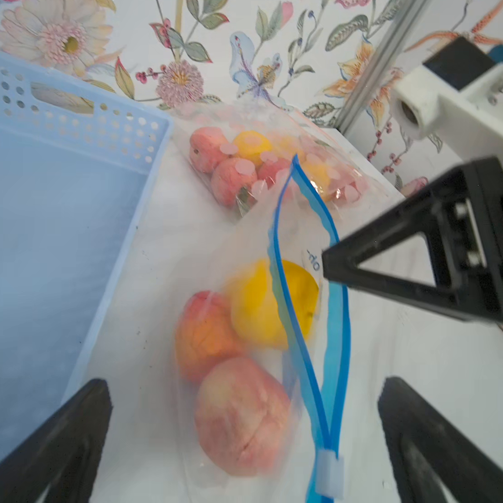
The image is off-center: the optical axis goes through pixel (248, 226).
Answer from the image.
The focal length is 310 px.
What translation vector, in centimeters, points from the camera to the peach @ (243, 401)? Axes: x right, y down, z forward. [-0.2, 10.0, 18.3]
